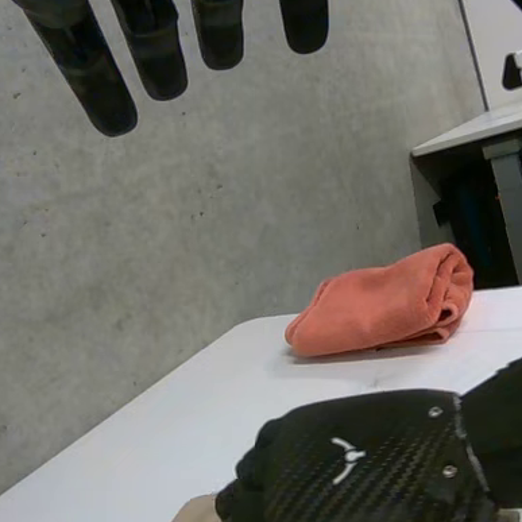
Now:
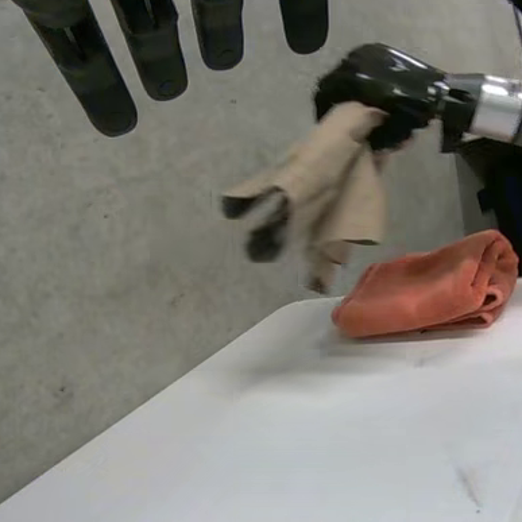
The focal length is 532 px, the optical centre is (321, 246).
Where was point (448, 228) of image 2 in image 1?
[404, 242]
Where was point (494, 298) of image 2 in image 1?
[449, 313]
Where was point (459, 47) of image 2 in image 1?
[413, 62]
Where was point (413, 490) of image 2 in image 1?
hidden
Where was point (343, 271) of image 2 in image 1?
[297, 288]
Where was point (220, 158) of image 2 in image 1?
[169, 172]
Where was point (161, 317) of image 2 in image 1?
[105, 340]
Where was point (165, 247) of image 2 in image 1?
[109, 266]
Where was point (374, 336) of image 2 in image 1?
[329, 355]
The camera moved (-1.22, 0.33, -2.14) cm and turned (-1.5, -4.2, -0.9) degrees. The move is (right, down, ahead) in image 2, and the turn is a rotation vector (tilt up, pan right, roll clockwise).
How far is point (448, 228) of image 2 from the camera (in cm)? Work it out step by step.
Same point in image 1: (404, 242)
Lens distortion: small
With the camera's turn undone = (404, 242) rotated by (1.5, 4.2, 0.9) degrees = (445, 230)
Disparity in x = 445 - 448 = -3 px, too small to triangulate
Estimated depth ≈ 162.0 cm
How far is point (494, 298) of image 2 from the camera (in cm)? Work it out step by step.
Same point in image 1: (449, 313)
Lens distortion: small
With the camera's turn undone = (449, 313) rotated by (1.5, 4.2, 0.9) degrees = (490, 302)
Disparity in x = 490 - 494 = -4 px, too small to triangulate
Estimated depth ≈ 61.7 cm
